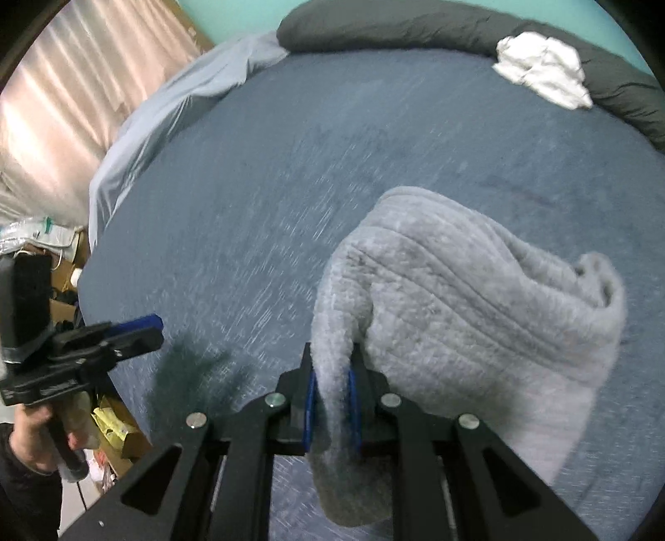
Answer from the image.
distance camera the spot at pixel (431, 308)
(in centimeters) 11.8
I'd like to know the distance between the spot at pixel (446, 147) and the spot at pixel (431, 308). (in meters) 0.308
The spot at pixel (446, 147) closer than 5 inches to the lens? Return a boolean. False
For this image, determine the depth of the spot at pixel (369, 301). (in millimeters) 121
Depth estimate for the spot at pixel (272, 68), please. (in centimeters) 70.4
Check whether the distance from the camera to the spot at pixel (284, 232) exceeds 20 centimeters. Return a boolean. True
